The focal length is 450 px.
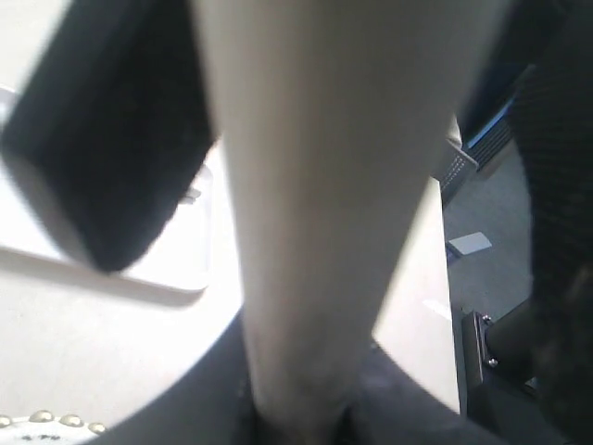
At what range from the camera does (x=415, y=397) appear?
0.071 m

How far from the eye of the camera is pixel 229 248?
468 millimetres

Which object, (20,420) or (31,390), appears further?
(31,390)

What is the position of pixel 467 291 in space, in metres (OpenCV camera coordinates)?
(0.751, 0.390, 1.993)

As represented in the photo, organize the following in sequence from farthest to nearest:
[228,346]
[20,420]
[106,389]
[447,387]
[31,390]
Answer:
1. [447,387]
2. [106,389]
3. [31,390]
4. [20,420]
5. [228,346]

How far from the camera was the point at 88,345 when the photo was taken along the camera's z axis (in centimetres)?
32.6

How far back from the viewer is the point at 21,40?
0.545m

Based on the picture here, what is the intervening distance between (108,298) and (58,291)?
0.117 feet

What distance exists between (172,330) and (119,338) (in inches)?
1.67

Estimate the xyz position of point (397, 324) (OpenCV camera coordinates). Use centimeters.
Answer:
(11.8, 13.9, 52.1)

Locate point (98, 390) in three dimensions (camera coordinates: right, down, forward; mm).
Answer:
(-131, 126, 308)

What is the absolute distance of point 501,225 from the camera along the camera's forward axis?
269.9 cm

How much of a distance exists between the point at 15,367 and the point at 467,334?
1.598 feet

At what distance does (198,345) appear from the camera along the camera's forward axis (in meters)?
0.370

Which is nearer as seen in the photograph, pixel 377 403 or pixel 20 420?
pixel 377 403

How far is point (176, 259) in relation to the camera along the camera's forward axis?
1.377 feet

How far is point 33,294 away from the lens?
333mm

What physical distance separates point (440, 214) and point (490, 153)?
2055 millimetres

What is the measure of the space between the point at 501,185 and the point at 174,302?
125.14 inches

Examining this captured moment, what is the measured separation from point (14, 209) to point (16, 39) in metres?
0.276

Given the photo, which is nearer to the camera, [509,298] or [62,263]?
[62,263]

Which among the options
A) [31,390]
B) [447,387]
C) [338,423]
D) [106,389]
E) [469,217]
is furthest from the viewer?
[469,217]

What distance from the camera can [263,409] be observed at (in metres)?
0.066
